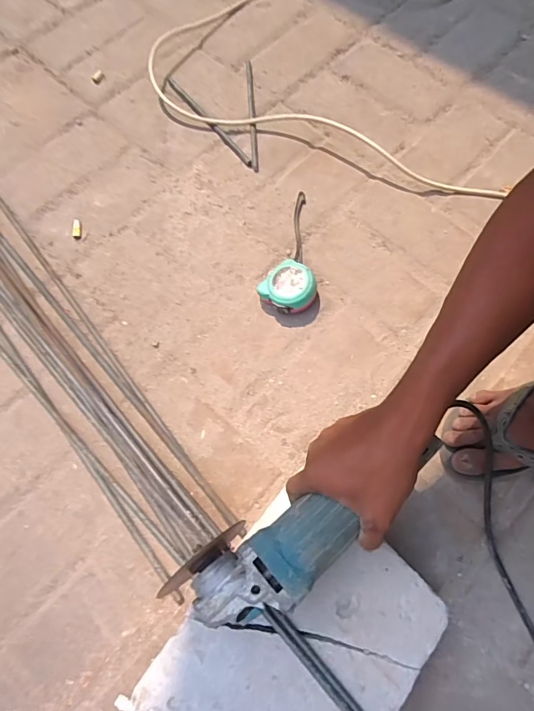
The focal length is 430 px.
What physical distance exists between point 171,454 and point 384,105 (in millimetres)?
638

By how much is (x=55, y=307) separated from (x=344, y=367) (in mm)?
408

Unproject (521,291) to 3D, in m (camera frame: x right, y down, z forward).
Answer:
(0.182, -0.045, 0.285)

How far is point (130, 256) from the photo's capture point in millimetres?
662

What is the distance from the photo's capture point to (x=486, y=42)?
0.729 metres

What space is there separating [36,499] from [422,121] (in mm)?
770

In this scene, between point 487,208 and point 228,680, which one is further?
point 487,208

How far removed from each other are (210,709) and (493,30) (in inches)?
41.59

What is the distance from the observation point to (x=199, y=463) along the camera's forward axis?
529 millimetres

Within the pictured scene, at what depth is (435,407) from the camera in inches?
12.44

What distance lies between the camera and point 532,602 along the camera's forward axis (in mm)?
421

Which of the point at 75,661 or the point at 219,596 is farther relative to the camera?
the point at 75,661

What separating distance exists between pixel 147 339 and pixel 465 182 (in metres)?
0.515

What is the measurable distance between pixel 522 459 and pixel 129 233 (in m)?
0.610

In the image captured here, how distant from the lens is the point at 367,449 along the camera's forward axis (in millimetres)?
332

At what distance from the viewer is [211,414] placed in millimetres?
552

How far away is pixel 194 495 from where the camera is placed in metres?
0.514

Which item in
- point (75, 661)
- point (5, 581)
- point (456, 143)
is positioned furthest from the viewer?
point (456, 143)

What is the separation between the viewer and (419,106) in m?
0.689

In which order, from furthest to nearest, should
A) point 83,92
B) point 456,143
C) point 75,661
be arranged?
point 83,92 → point 456,143 → point 75,661

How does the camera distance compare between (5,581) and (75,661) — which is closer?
(75,661)

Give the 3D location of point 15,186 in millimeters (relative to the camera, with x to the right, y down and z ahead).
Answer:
(-384, -263, 744)

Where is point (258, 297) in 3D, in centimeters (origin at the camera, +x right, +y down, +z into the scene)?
(-0.6, -7.8, 59.8)
